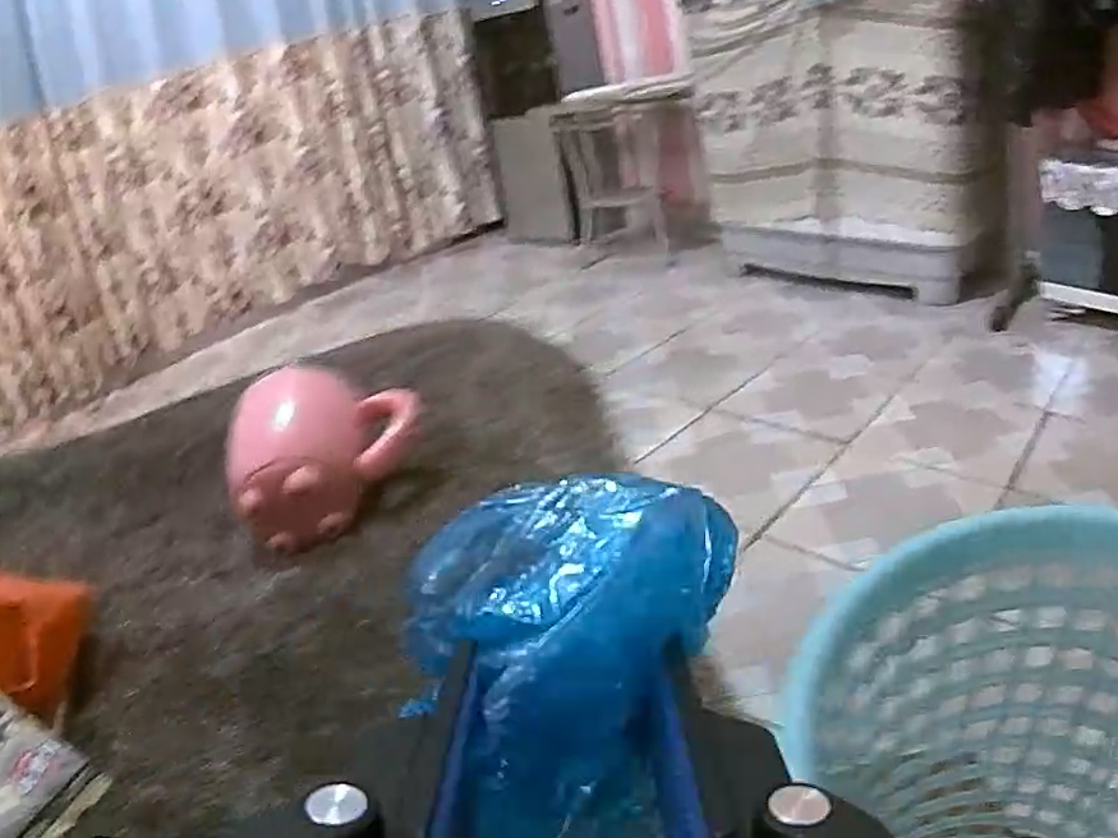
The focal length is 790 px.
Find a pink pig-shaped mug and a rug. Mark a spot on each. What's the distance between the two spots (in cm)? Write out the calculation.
Pink pig-shaped mug: at (306, 464), depth ≈ 35.7 cm
Rug: at (254, 636), depth ≈ 31.7 cm
Offset in the image plane ≈ 7.5 cm
Depth offset = 35.7 - 31.7 = 4.0 cm
Straight-line distance = sqrt(offset in the image plane^2 + depth offset^2) = sqrt(7.5^2 + 4.0^2) = 8.5 cm
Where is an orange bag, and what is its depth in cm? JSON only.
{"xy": [18, 643], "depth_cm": 28.1}
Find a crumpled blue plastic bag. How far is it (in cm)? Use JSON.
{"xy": [574, 624], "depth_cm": 11.4}
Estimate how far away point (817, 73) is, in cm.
174.9
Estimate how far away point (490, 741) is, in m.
0.112
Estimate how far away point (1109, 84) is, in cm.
153.5
